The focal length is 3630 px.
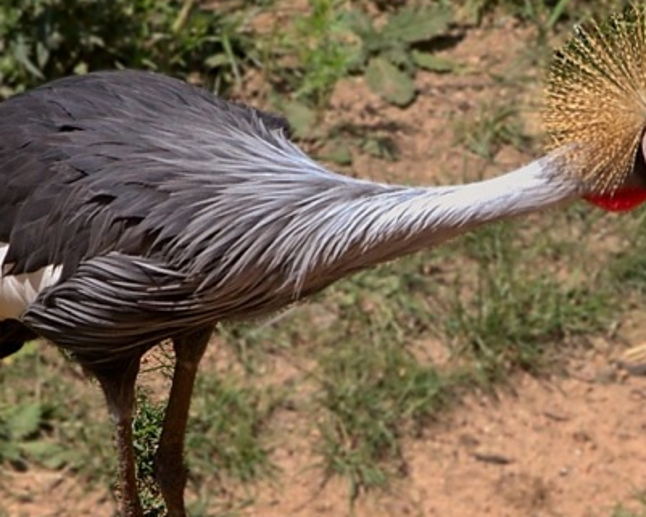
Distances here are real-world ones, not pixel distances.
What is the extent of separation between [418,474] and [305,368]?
0.48 meters

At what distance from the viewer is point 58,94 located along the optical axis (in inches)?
215

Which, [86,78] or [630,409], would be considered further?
[630,409]

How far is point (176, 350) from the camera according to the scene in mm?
5515

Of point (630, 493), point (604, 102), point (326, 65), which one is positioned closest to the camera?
point (604, 102)

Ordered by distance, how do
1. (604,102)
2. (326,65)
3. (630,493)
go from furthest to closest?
(326,65) > (630,493) > (604,102)

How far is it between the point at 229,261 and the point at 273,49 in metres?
4.23

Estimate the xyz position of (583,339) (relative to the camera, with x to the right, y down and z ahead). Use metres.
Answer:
(0.59, 0.18, 8.14)

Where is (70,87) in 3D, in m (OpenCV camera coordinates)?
(-0.38, -0.26, 5.51)

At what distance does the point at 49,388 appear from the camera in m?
7.82

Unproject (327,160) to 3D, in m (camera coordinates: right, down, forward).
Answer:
(0.01, -0.24, 8.70)

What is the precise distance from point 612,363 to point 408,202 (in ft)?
11.2

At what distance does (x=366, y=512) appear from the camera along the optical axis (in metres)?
7.47

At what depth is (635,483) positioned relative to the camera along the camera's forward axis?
7532 millimetres

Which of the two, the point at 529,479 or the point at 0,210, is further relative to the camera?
the point at 529,479

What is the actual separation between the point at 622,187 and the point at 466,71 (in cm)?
460

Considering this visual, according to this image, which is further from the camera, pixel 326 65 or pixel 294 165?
pixel 326 65

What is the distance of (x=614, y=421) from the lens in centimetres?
782

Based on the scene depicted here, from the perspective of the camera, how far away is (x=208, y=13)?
30.9 feet

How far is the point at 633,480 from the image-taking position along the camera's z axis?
7552mm

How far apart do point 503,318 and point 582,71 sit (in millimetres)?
3342

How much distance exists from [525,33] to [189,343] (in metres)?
4.12

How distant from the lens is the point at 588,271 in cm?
837
